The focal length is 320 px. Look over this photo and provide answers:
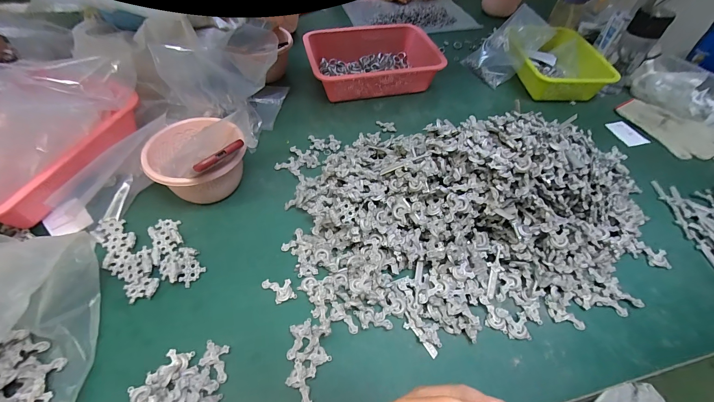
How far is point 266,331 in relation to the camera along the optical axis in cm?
40.3

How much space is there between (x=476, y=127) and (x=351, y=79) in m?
0.41

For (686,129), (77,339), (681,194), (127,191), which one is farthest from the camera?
(686,129)

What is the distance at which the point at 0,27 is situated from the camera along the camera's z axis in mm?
613

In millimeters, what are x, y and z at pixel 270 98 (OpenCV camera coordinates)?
(-198, -235, 727)

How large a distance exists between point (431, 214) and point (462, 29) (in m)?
0.85

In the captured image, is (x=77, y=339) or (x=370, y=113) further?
(x=370, y=113)

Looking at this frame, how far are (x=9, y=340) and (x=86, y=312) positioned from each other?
7.9 cm

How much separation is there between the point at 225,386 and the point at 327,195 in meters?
0.30

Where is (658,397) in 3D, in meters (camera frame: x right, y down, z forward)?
(0.701, 0.457, 0.736)

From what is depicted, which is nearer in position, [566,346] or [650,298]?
[566,346]

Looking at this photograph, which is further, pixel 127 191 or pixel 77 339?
pixel 127 191

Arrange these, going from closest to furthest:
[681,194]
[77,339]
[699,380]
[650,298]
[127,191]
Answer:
[77,339] < [650,298] < [127,191] < [681,194] < [699,380]

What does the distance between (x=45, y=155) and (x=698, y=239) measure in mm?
999

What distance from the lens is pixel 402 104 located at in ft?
2.44

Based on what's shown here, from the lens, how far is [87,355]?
1.218 ft

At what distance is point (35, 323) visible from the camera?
37.5 centimetres

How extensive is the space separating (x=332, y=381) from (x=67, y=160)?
505 mm

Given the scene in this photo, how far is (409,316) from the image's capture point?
1.362ft

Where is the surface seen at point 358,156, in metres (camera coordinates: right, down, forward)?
(0.003, -0.078, 0.555)

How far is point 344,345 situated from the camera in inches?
15.49

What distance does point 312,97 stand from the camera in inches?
29.81

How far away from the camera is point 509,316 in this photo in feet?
1.35
